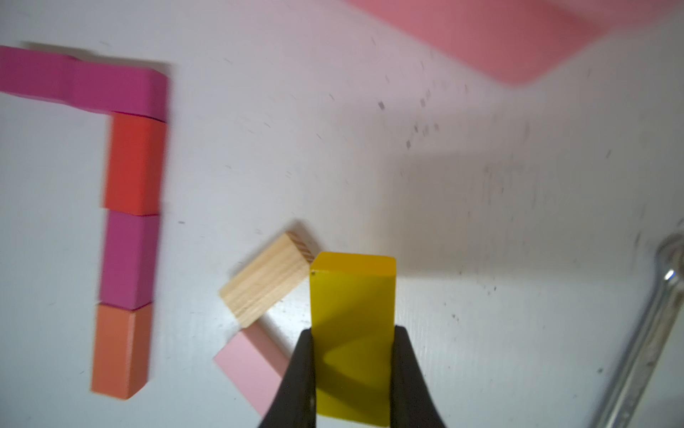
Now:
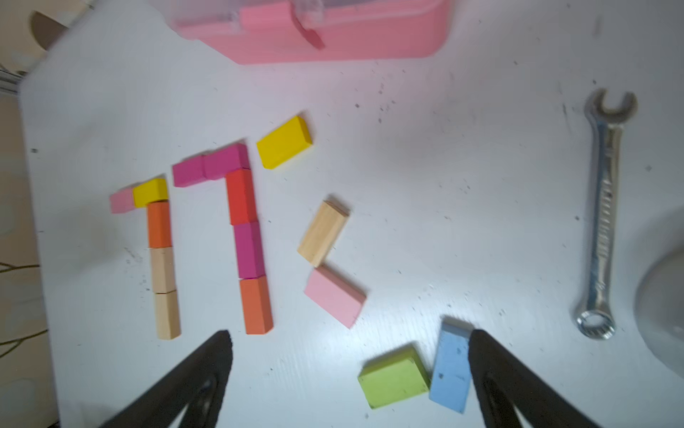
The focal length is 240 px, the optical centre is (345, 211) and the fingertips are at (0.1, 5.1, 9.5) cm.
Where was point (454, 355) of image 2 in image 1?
out of view
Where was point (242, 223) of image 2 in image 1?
[127, 214]
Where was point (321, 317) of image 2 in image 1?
[229, 395]
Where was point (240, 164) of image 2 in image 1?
[147, 110]
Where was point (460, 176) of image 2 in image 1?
[489, 270]
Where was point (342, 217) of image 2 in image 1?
[308, 264]
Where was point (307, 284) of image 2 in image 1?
[223, 348]
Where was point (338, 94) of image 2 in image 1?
[359, 73]
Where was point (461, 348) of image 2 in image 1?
out of view
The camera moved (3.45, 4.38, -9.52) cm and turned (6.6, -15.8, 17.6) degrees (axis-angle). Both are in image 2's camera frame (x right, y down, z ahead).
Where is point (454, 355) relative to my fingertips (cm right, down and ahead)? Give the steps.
Match in image 1: out of view, so can't triangulate
Depth by eye ≈ 20.2 cm
Right of the camera ≈ 9.2 cm
Down from the camera ≈ 11.4 cm
Offset = (right, down, depth) − fingertips = (9.2, 11.4, 20.2) − (0.1, 5.1, 9.5) = (9.1, 6.3, 10.7) cm
Between the fingers? no
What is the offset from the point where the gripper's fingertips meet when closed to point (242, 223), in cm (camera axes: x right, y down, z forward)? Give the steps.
Match in image 1: (127, 214)
Lens distortion: small
Corrected for the turn = (127, 214) rotated by (-6.6, 15.8, -17.6) degrees = (235, 285)
Disparity in y = 285 − 223 = 62 px
Pixels from centre = 285 − 211 = 74 px
Depth = (focal length × move down − pixels from centre × move ahead) ÷ disparity = (240 × 4.38 − 74 × (-9.52)) ÷ 62 = (1051.2 − (-704.48)) ÷ 62 = 1755.68 ÷ 62 = 28.3 cm
Right of the camera = (x − centre x) × depth ÷ focal length = (242 − 345) × 28.3 ÷ 240 = -12.1 cm
Down from the camera = (y − centre y) × depth ÷ focal length = (223 − 211) × 28.3 ÷ 240 = 1.4 cm
Offset = (right, down, depth) − fingertips = (-12.1, 1.4, 28.3) − (0.1, 5.1, 9.5) = (-12.2, -3.7, 18.8) cm
Between the fingers? no
